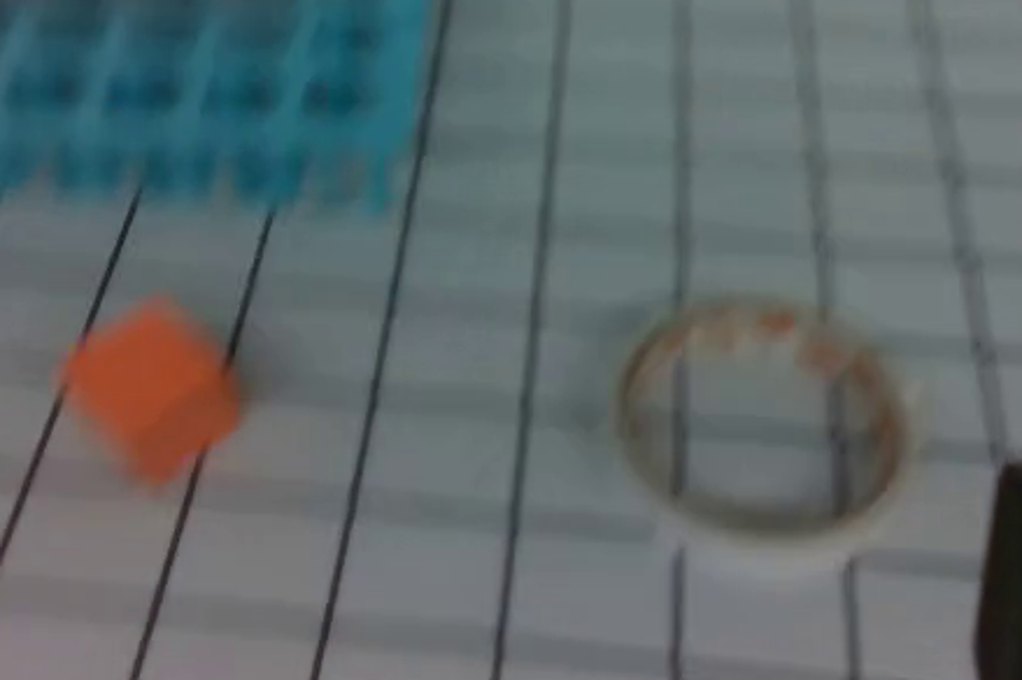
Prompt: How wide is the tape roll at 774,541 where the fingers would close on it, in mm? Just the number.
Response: 86

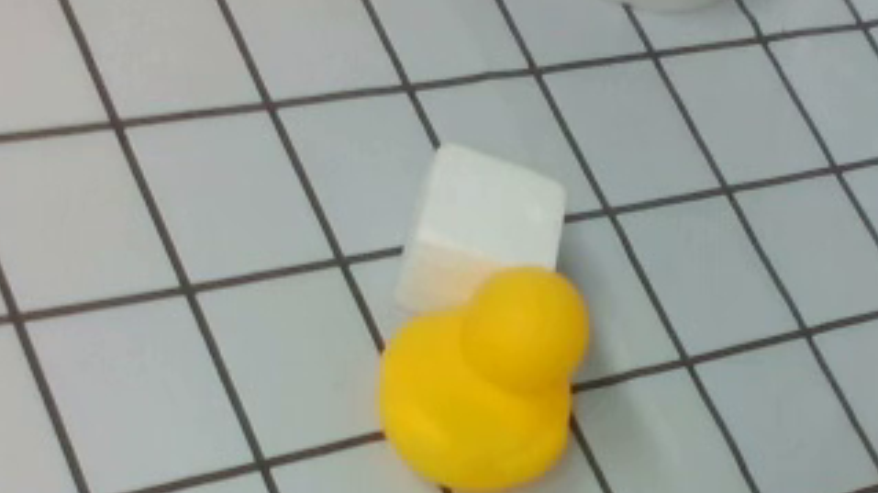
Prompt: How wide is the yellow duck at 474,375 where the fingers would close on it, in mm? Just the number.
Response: 44

